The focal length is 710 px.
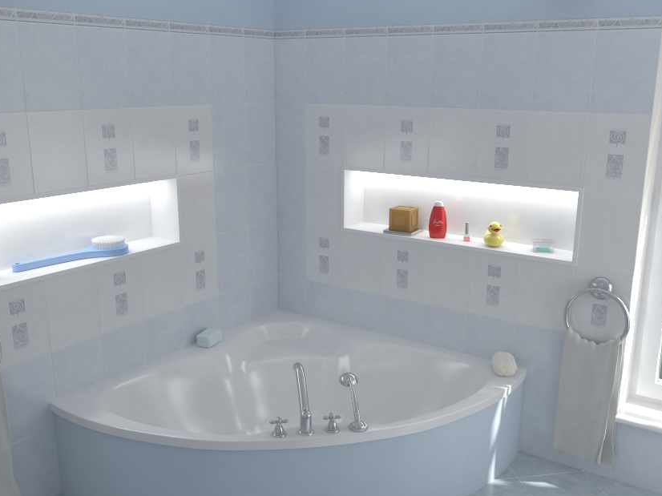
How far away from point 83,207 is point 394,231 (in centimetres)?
154

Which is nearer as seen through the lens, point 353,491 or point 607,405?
point 353,491

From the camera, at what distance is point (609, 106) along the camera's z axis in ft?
9.77

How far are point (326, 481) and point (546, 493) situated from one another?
1057mm

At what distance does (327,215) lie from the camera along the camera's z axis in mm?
3935

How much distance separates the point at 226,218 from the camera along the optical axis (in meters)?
3.80

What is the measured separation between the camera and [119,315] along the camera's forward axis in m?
3.29

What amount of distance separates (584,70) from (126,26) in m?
1.97

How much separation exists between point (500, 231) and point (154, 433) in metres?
1.84

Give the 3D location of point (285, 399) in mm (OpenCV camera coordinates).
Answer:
(-239, 799, 3736)

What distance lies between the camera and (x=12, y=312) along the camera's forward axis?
2.85 m

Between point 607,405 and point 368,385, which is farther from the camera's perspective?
point 368,385

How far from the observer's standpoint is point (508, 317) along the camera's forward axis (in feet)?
11.2

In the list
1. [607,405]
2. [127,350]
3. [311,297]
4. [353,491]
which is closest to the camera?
[353,491]

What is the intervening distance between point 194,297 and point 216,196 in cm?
54

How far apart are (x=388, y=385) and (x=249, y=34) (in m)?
1.97

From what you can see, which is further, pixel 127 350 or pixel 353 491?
pixel 127 350

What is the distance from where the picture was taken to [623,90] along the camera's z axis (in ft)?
9.62

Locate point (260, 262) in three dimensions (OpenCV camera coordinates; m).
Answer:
(-0.41, 0.08, 4.08)

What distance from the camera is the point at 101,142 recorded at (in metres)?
3.09

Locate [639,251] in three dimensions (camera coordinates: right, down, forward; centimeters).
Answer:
(135, 1, 308)

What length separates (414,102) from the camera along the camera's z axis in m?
3.50

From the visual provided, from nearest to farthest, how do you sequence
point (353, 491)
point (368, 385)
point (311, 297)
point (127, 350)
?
1. point (353, 491)
2. point (127, 350)
3. point (368, 385)
4. point (311, 297)
